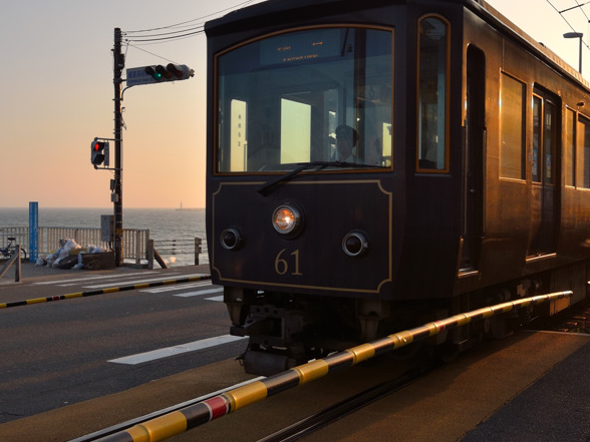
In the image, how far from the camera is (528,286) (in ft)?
28.0

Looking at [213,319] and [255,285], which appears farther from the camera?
[213,319]

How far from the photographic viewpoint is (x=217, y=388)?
6.70 m

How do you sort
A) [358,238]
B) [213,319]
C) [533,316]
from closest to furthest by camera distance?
[358,238] < [533,316] < [213,319]

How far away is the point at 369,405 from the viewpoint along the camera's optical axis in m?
5.96

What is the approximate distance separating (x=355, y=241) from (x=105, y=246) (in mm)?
18402

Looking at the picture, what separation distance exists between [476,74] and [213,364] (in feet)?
13.1

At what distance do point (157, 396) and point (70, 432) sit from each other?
1.15 m

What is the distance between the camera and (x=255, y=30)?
20.6ft

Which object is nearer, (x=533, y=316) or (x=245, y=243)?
(x=245, y=243)

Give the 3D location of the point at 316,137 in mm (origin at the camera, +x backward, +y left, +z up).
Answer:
(-5991, -172, 667)

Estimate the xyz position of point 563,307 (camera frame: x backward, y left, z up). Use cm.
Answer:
(-998, -352, -113)

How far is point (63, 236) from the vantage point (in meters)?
24.4

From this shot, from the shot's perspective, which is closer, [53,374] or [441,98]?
[441,98]

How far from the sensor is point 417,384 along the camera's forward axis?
663 cm

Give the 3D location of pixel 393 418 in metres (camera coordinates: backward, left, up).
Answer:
(-5.61, -0.73, -1.46)

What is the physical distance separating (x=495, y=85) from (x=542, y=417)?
284cm

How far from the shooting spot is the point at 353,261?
19.0ft

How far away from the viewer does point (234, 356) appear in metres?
8.48

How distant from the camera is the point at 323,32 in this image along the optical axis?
5.93 m

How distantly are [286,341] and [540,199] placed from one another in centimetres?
354

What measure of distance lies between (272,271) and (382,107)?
159cm

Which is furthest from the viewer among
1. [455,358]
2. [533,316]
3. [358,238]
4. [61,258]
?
[61,258]
